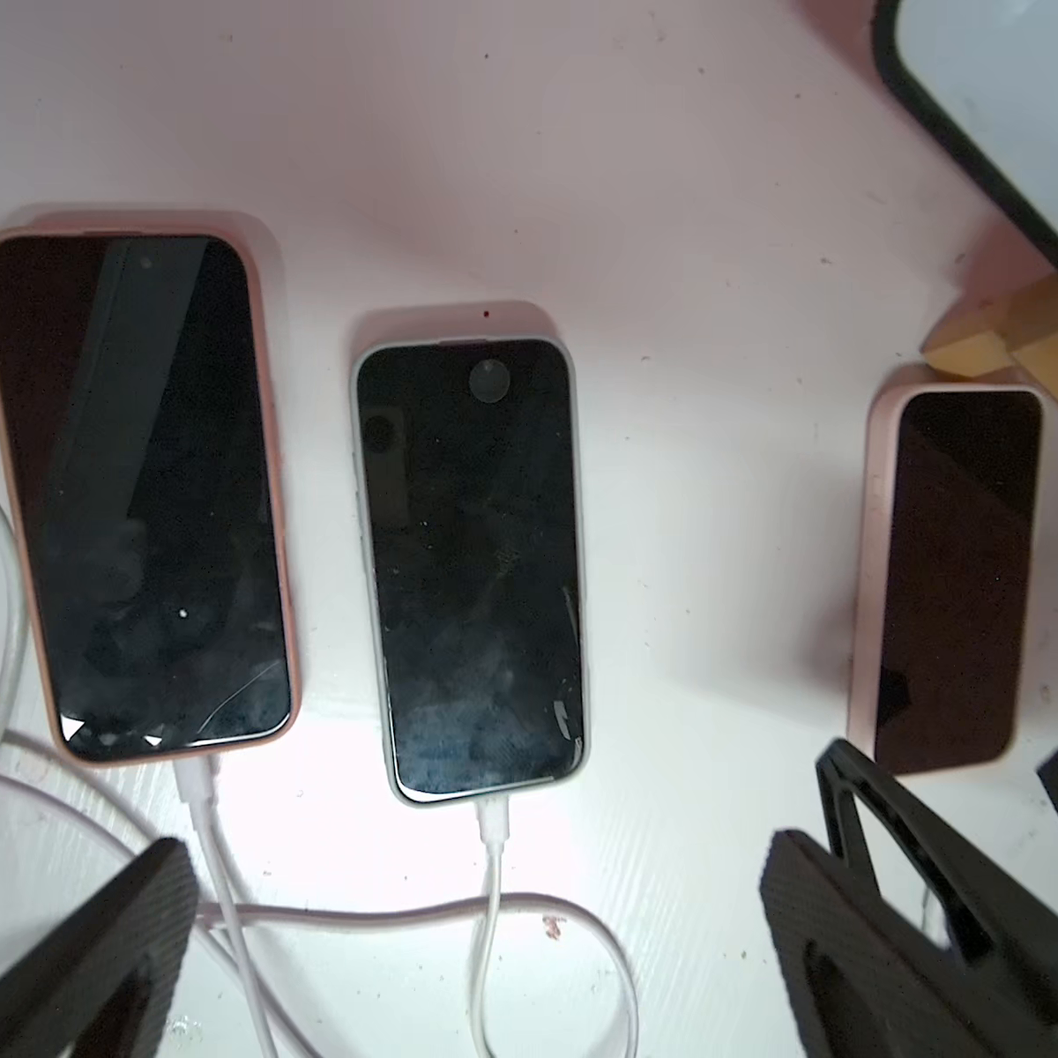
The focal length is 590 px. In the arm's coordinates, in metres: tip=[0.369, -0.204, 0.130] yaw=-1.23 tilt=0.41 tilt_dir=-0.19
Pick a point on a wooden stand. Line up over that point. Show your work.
Wooden stand: at (1035, 332)
Where the gripper would land: (412, 643)
Gap right in the image ≈ 0.196 m
Gap up in the image ≈ 0.095 m
Image right, in the arm's axes = (cos(yaw), sin(yaw)) = (cos(-1.23), sin(-1.23)) = (0.334, -0.942)
Image up, in the arm's axes = (-sin(yaw), cos(yaw)) = (0.942, 0.334)
Move = gap right · image right + gap up · image up = 0.196 · (0.334, -0.942) + 0.095 · (0.942, 0.334) = (0.155, -0.153) m
Goal = tip + move = (0.369, -0.204) + (0.155, -0.153) = (0.524, -0.357) m
Length of the move = √(0.155² + (-0.153)²) = 0.218 m
Lined up before the move (within 0.02 m)? 0.218 ≥ 0.02, so no
